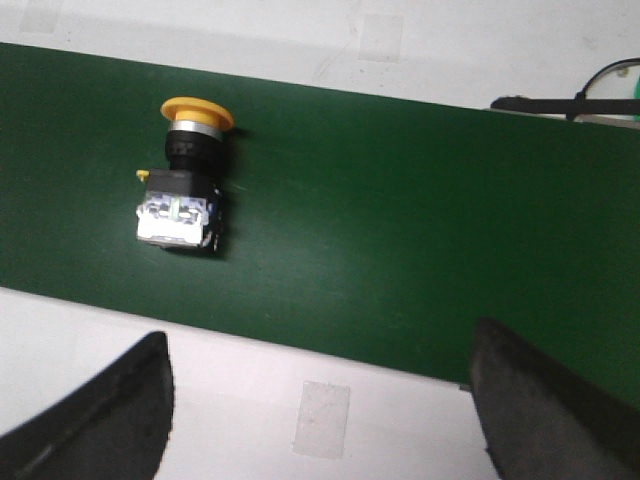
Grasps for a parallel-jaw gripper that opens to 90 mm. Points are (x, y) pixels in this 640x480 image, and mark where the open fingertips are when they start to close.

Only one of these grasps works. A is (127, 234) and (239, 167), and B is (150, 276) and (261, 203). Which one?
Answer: A

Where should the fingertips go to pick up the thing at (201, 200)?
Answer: [[122, 172], [263, 165]]

